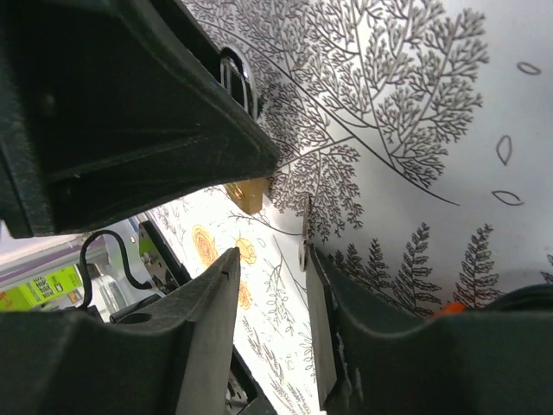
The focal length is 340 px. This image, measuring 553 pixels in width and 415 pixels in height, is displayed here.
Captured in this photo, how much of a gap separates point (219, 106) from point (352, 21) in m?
0.048

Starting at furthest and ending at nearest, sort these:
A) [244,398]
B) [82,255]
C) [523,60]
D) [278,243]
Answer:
[82,255] → [244,398] → [278,243] → [523,60]

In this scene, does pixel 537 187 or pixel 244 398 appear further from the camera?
pixel 244 398

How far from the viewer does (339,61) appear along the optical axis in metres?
0.110

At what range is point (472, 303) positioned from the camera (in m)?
0.101

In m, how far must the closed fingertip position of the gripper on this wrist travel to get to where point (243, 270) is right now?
0.066

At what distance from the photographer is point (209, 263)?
0.813 ft

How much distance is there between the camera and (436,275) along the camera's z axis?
10.7 centimetres

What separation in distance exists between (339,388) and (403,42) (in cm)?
9.1

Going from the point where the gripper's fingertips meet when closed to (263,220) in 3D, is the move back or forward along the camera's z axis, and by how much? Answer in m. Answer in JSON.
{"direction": "forward", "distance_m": 0.026}

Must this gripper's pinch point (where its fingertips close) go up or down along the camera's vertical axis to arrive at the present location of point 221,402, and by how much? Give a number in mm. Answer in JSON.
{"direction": "down", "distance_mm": 39}

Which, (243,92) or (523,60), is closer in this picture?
(523,60)

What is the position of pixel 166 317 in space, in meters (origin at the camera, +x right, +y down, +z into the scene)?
(-0.024, 0.024, 0.075)

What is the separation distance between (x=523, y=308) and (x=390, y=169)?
52 millimetres

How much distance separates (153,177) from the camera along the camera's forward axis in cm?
11.2

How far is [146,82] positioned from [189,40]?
0.119 feet

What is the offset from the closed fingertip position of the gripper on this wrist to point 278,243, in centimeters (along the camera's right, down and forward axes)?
(0.2, -0.3, 2.1)

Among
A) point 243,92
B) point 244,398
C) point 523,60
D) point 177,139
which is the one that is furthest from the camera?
point 244,398

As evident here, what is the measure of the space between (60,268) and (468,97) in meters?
0.665

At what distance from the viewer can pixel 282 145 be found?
0.144 meters

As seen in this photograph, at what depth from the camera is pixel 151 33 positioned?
2.81 inches

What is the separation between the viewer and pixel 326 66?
115 mm

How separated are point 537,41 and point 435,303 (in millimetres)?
78

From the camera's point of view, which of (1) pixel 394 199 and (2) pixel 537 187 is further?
(1) pixel 394 199

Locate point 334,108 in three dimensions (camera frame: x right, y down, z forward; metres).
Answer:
(0.020, -0.036, 0.117)

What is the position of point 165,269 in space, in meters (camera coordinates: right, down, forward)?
(-0.106, 0.055, 0.322)

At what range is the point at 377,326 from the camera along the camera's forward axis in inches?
2.65
